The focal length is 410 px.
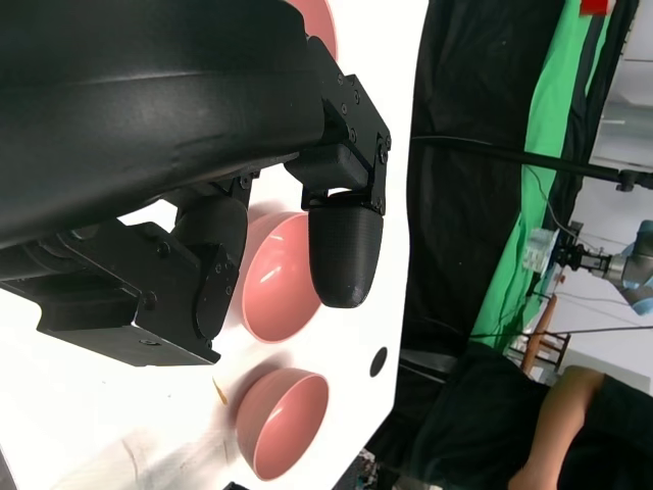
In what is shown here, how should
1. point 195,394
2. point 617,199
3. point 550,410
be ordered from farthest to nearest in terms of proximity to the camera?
point 617,199
point 550,410
point 195,394

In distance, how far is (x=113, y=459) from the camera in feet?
1.050

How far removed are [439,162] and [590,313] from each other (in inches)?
59.33

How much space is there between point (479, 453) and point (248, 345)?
731 mm

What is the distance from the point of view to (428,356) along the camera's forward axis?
3.313 feet

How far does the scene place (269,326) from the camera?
373 mm

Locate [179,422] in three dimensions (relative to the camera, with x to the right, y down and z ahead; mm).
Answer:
(-140, 163, 369)

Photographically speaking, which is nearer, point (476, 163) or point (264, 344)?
point (264, 344)

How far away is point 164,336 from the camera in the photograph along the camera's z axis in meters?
0.090

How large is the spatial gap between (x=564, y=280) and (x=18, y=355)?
2125 millimetres

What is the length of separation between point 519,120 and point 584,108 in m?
0.370

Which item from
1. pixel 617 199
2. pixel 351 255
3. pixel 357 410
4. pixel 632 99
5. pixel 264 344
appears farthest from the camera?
pixel 617 199

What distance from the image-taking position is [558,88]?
77.3cm

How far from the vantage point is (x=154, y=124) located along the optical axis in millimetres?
61

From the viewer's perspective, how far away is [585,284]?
189.0cm

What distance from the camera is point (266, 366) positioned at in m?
0.456

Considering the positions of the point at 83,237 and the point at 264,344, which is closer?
the point at 83,237

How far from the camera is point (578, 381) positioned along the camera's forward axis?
0.857 meters

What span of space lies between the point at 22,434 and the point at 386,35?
48.7cm

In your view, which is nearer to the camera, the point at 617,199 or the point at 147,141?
the point at 147,141

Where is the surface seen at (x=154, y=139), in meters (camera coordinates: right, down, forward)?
(-0.027, -0.016, 0.061)

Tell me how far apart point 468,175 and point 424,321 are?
0.428 meters

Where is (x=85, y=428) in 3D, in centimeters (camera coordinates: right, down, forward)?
(-18.0, 13.4, 29.2)
